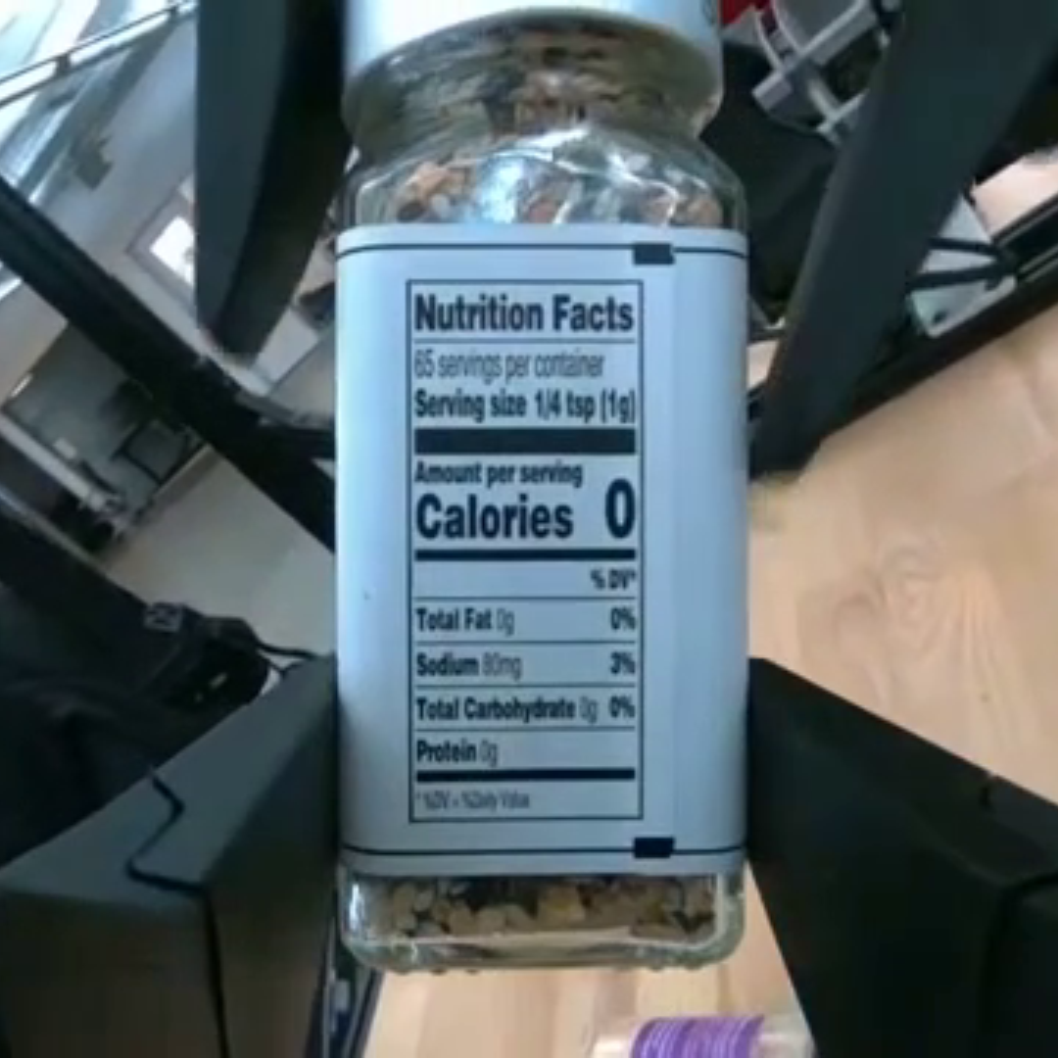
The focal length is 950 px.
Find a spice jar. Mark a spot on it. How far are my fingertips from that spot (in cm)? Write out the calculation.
Where the fingertips would meet: pixel (531, 698), depth ~ 10.9 cm
Spice jar: pixel (542, 245), depth ~ 8.9 cm
Ahead = object depth - fingertip depth = 8.9 - 10.9 = -2.0 cm
Right of the fingertips ~ -0.1 cm
Down from the fingertips ~ -4.6 cm
Total distance = sqrt(ahead**2 + right**2 + down**2) = sqrt((-2.0)**2 + (-0.1)**2 + (-4.6)**2) = 5.0 cm
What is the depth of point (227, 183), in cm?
9.9
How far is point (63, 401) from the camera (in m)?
4.918
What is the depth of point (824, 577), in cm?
49.8
